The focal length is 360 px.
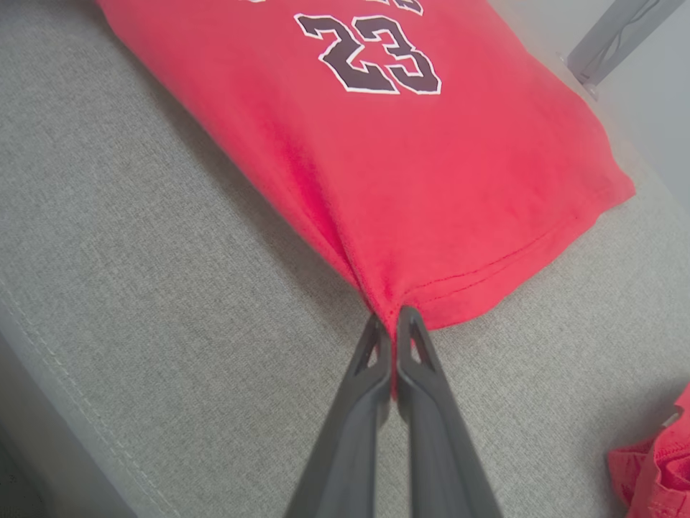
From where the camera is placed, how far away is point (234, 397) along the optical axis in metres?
0.18

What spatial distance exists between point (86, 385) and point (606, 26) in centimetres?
73.2

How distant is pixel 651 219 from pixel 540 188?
0.16m

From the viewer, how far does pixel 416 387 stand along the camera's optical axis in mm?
72

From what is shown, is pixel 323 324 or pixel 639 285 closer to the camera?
pixel 323 324

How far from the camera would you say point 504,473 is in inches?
7.42

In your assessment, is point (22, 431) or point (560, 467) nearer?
point (22, 431)

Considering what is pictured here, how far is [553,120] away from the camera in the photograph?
258 millimetres

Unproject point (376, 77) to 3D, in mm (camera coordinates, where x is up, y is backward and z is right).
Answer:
(115, -224, 20)

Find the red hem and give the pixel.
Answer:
(448, 299)

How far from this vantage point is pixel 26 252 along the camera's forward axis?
18.8 centimetres

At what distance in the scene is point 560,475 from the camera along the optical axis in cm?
19.4

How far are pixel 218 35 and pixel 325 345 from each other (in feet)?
0.58

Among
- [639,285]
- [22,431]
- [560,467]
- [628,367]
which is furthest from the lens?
[639,285]

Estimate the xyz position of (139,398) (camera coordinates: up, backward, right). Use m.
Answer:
(-0.065, -0.177, -0.096)

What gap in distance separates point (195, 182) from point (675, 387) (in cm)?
35.5

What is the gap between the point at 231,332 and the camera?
18.8 centimetres

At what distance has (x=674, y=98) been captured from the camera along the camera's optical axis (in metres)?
0.47
